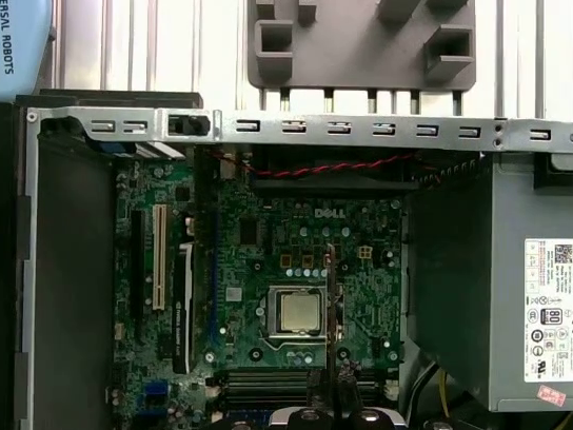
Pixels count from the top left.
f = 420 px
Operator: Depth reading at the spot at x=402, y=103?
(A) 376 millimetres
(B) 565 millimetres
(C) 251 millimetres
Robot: (A) 376 millimetres
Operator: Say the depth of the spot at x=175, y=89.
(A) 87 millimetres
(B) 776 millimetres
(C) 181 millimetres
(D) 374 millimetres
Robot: (D) 374 millimetres
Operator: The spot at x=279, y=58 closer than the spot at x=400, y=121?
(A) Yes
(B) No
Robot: (B) No
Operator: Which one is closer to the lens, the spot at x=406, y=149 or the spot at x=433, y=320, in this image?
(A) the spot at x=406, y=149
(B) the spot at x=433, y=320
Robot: (A) the spot at x=406, y=149
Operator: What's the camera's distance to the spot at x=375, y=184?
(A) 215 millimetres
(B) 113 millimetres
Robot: (A) 215 millimetres
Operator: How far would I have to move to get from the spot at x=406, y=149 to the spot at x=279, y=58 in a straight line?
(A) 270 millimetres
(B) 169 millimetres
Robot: (B) 169 millimetres
